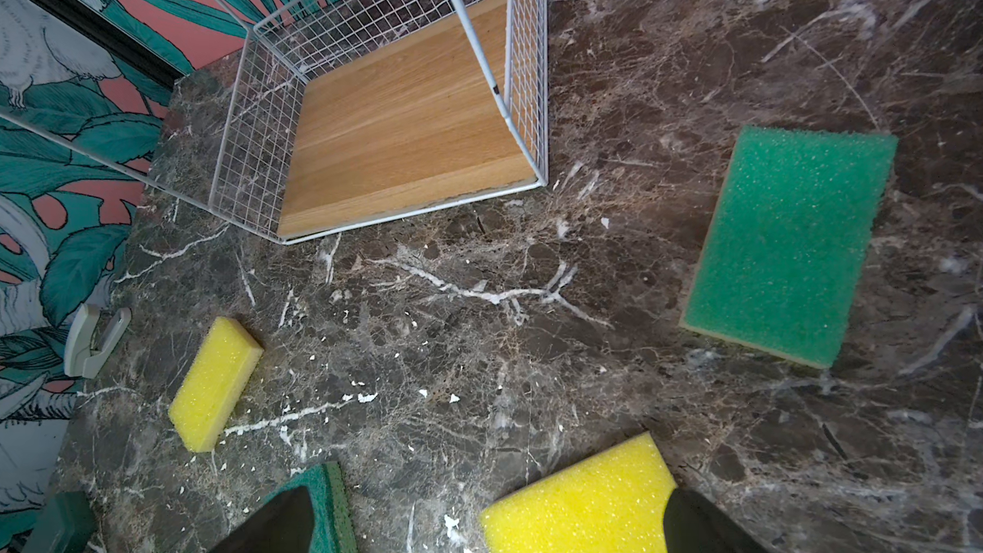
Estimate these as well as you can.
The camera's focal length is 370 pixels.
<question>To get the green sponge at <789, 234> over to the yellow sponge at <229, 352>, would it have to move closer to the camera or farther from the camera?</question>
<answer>farther</answer>
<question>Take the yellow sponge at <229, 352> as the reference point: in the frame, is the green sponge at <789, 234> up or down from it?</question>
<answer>up</answer>
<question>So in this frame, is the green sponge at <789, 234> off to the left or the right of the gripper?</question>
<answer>right</answer>
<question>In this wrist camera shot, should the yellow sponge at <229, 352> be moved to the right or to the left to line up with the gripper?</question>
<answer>right</answer>
